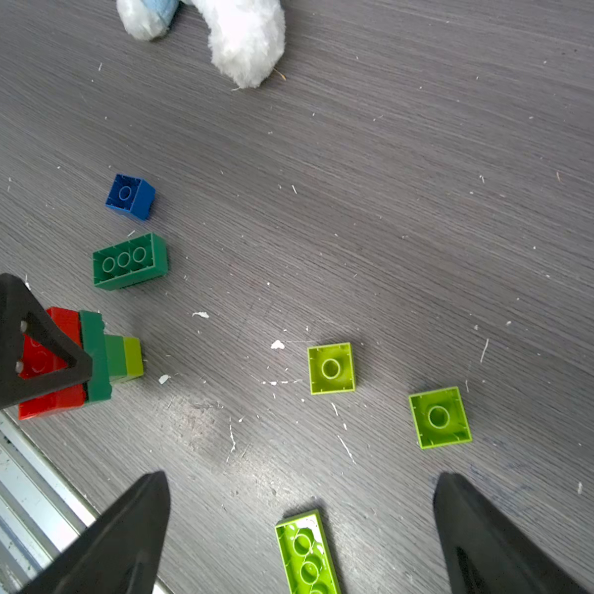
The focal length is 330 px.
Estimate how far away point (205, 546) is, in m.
0.256
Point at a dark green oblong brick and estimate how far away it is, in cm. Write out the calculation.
Location: (129, 261)
Edges: (93, 275), (167, 250)
Size in the image = sqrt((167 - 93)**2 + (275 - 250)**2) = 78 px
Actual size ~ 7.1 cm
Depth = focal length * actual size / size in the image = 330 * 7.1 / 78 = 30.0 cm
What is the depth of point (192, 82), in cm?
34.5
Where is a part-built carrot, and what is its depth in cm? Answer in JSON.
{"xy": [97, 355], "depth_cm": 24.4}
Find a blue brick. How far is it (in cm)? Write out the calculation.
Location: (129, 196)
Edges: (110, 188), (152, 203)
Size in the image = sqrt((152 - 110)**2 + (203 - 188)**2) = 45 px
Actual size ~ 4.1 cm
Depth = focal length * actual size / size in the image = 330 * 4.1 / 45 = 30.1 cm
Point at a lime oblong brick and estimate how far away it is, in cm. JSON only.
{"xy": [309, 556], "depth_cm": 23.1}
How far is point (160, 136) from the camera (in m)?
0.342
